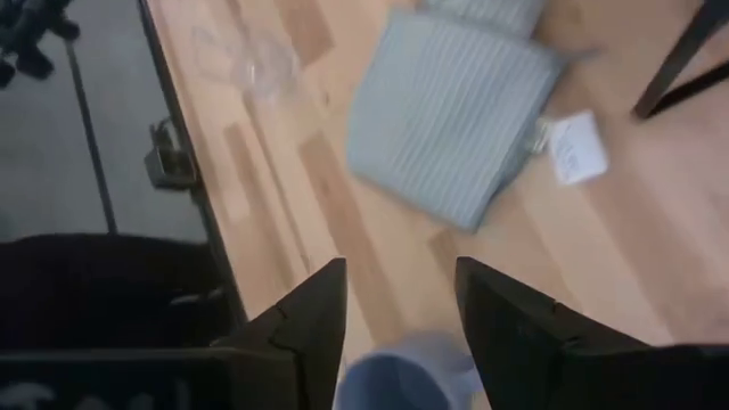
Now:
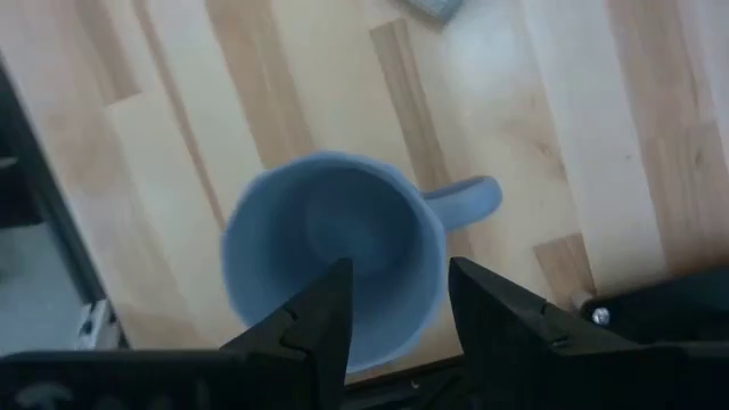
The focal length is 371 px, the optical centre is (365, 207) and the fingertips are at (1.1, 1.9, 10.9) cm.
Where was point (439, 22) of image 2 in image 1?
[470, 231]
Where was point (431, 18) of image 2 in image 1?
[465, 229]
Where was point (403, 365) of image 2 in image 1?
out of view
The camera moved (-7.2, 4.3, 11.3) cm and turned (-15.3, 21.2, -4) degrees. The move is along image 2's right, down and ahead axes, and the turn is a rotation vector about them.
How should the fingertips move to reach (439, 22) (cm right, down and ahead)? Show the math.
In image 1: (470, 231)
Lens distortion: small
Without the rotation = (470, 231) rotated by (15.3, -21.2, 4) degrees = (331, 133)
Parallax in y = 133 - 22 = 111 px
Pixels from centre = 133 - 207 = -74 px
Depth = (focal length * move down - pixels from centre * move ahead) / parallax = (371 * 4.3 - (-74) * 11.3) / 111 = (1595.3 - (-836.2)) / 111 = 2431.5 / 111 = 21.9 cm
Right of the camera = (x - centre x) * depth / focal length = (439 - 365) * 21.9 / 371 = 4.4 cm
Down from the camera = (y - centre y) * depth / focal length = (22 - 207) * 21.9 / 371 = -10.9 cm
From the fingertips = (right, down, depth) - fingertips = (4.4, -10.9, 21.9) - (1.1, 1.9, 10.9) = (3.3, -12.8, 11.0) cm
Would the fingertips close on that exact spot? no
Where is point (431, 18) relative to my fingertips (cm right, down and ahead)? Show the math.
In image 1: (465, 229)
Lens distortion: small
Without the rotation = (465, 229) rotated by (15.3, -21.2, 4) degrees = (327, 131)
Parallax in y = 131 - 18 = 113 px
Pixels from centre = 131 - 207 = -76 px
Depth = (focal length * move down - pixels from centre * move ahead) / parallax = (371 * 4.3 - (-76) * 11.3) / 113 = (1595.3 - (-858.8)) / 113 = 2454.1 / 113 = 21.7 cm
Right of the camera = (x - centre x) * depth / focal length = (431 - 365) * 21.7 / 371 = 3.9 cm
Down from the camera = (y - centre y) * depth / focal length = (18 - 207) * 21.7 / 371 = -11.1 cm
From the fingertips = (right, down, depth) - fingertips = (3.9, -11.1, 21.7) - (1.1, 1.9, 10.9) = (2.8, -13.0, 10.8) cm
Would the fingertips close on that exact spot? no
